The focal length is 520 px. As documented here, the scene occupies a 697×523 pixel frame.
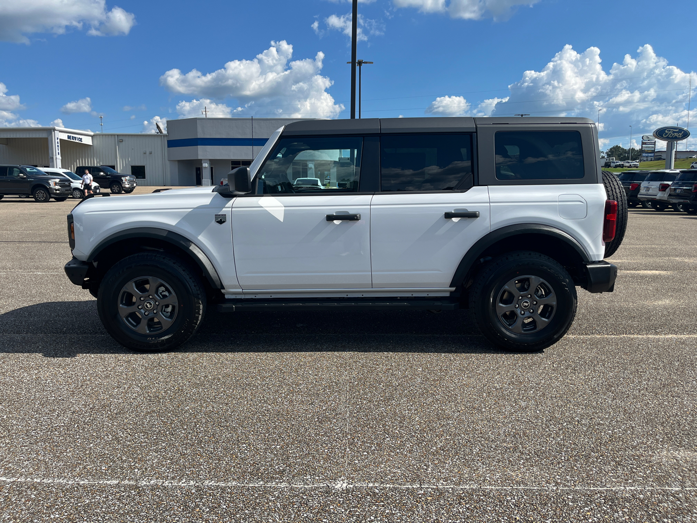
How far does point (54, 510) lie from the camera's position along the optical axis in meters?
2.34

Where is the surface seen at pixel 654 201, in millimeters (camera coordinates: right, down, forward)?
(12884, -2536, 21938)

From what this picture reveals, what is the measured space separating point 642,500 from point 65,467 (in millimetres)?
2833

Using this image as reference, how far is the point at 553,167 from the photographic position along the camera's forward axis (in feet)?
14.4

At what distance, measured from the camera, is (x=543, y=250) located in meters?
4.63

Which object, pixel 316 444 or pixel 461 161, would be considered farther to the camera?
pixel 461 161

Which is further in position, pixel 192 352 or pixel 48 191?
pixel 48 191

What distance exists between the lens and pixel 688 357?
4.33 metres

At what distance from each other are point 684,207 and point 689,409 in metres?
20.2

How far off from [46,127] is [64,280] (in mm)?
48313

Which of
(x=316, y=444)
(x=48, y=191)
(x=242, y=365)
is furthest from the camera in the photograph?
(x=48, y=191)

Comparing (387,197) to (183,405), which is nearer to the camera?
(183,405)

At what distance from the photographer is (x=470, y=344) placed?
4688 millimetres

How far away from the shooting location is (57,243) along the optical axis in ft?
38.6

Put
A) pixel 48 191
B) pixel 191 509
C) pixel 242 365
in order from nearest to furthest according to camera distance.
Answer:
pixel 191 509 → pixel 242 365 → pixel 48 191

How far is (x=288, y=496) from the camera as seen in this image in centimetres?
245

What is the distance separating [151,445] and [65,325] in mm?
2975

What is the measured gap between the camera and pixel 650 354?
4.41 metres

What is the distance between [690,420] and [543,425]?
0.92m

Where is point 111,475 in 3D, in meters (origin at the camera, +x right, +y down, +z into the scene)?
(-1.19, 1.07, 2.62)

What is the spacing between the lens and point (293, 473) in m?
2.63

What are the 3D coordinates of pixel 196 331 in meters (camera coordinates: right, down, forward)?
(-1.34, 0.61, 4.59)

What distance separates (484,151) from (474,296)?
1215 mm
